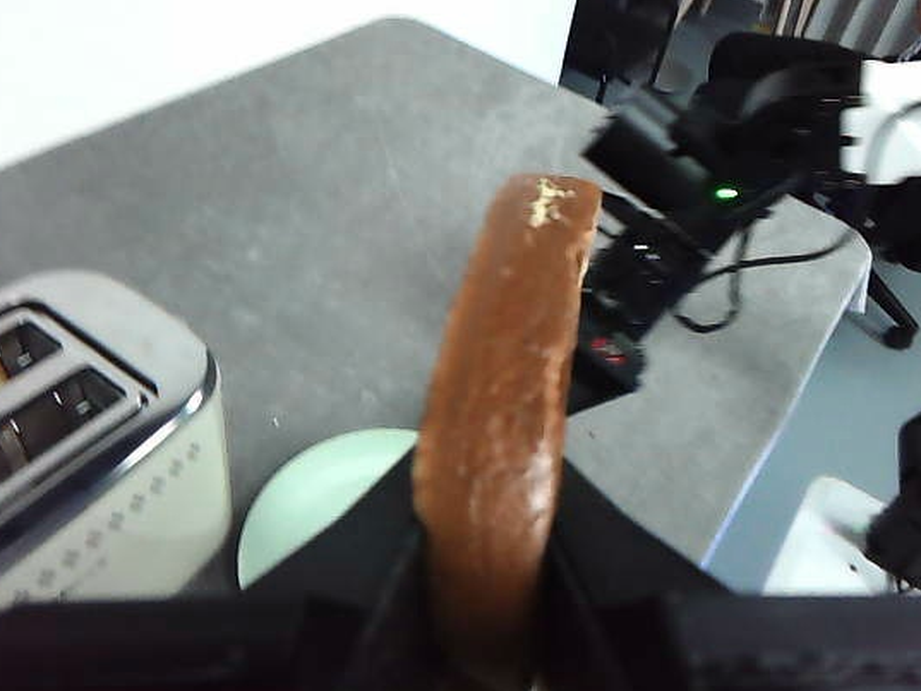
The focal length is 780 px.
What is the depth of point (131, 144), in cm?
88.8
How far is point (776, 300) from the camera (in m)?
0.855
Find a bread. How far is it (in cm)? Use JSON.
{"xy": [501, 424], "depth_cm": 8.4}
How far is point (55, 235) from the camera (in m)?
0.761
